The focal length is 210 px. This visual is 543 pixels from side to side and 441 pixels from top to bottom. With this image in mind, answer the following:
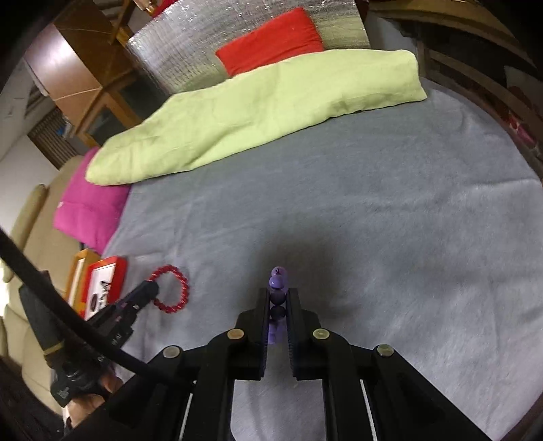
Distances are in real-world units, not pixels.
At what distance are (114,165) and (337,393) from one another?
2.054 feet

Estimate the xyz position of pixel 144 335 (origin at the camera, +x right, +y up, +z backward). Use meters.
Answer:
(-0.202, -0.149, -0.251)

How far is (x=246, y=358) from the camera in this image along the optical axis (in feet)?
0.219

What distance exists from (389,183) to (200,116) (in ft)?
1.258

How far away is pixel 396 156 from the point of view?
22.8cm

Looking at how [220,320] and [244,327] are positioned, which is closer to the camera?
[244,327]

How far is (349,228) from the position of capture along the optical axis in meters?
0.208

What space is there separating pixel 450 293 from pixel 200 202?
377 millimetres

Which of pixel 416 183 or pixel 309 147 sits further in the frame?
pixel 309 147

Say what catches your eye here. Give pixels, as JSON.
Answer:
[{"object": "purple bead bracelet", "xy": [277, 283]}]

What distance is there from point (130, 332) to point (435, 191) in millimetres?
347

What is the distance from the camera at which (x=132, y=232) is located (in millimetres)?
422

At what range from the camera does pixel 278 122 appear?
33.8cm

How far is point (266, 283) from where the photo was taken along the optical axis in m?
0.215

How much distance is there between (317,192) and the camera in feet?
0.814

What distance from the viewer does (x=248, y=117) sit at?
1.149 ft

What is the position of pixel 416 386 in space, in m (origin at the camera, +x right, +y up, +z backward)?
(0.044, -0.046, -0.041)

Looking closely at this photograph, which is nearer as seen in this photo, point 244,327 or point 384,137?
point 244,327
